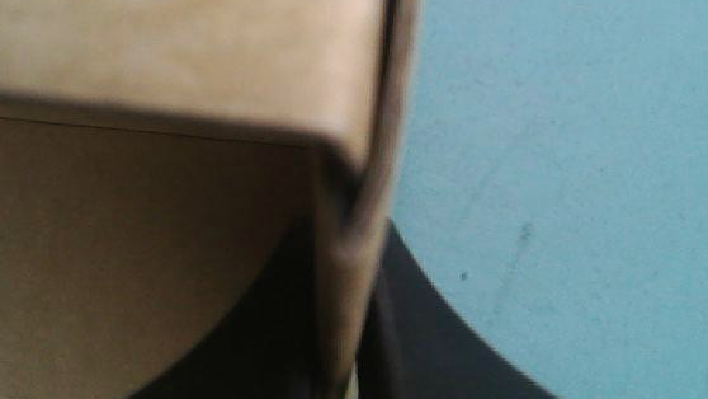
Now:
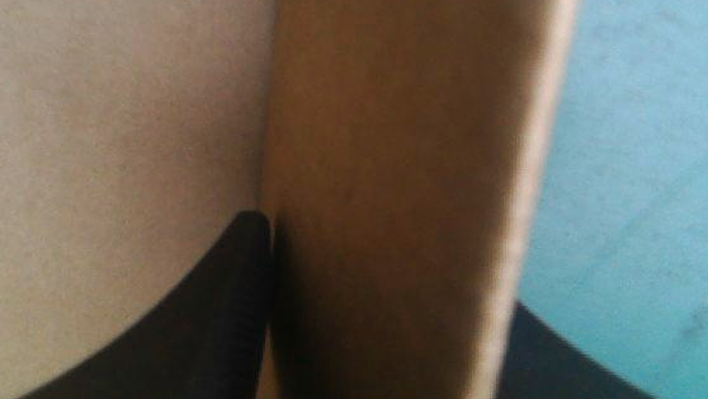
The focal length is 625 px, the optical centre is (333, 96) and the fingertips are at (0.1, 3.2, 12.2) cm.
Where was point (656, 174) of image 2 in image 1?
[489, 155]
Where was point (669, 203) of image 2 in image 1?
[498, 169]
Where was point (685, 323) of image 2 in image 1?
[520, 232]
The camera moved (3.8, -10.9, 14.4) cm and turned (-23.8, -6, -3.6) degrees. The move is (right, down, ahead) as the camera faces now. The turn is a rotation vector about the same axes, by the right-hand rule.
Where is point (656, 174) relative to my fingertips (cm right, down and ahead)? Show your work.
Same point in image 1: (489, 155)
Lens distortion: small
Corrected for the turn = (489, 155) rotated by (23.8, 6, 3.6) degrees = (575, -101)
Parallax in y = -101 − 174 = -275 px
Pixels from centre = -101 − 96 = -197 px
Depth = (focal length × move down − pixels from centre × move ahead) ÷ parallax = (625 × (-10.9) − (-197) × 14.4) ÷ (-275) = (-6812.5 − (-2836.8)) ÷ (-275) = -3975.7 ÷ (-275) = 14.5 cm
Right of the camera = (x − centre x) × depth ÷ focal length = (656 − 333) × 14.5 ÷ 625 = 7.5 cm
Down from the camera = (y − centre y) × depth ÷ focal length = (174 − 96) × 14.5 ÷ 625 = 1.8 cm
Offset = (right, down, depth) − fingertips = (7.5, 1.8, 14.5) − (0.1, 3.2, 12.2) = (7.4, -1.4, 2.3) cm
If I closed now, would that point be between the fingertips? no
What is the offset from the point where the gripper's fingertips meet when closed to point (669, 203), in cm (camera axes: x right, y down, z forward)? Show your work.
Same point in image 1: (498, 169)
Lens distortion: small
Corrected for the turn = (498, 169) rotated by (23.8, 6, 3.6) degrees = (582, -85)
Parallax in y = -85 − 203 = -288 px
Pixels from centre = -85 − 96 = -181 px
Depth = (focal length × move down − pixels from centre × move ahead) ÷ parallax = (625 × (-10.9) − (-181) × 14.4) ÷ (-288) = (-6812.5 − (-2606.4)) ÷ (-288) = -4206.1 ÷ (-288) = 14.6 cm
Right of the camera = (x − centre x) × depth ÷ focal length = (669 − 333) × 14.6 ÷ 625 = 7.8 cm
Down from the camera = (y − centre y) × depth ÷ focal length = (203 − 96) × 14.6 ÷ 625 = 2.5 cm
Offset = (right, down, depth) − fingertips = (7.8, 2.5, 14.6) − (0.1, 3.2, 12.2) = (7.7, -0.7, 2.4) cm
If I closed now, would that point be between the fingertips? no
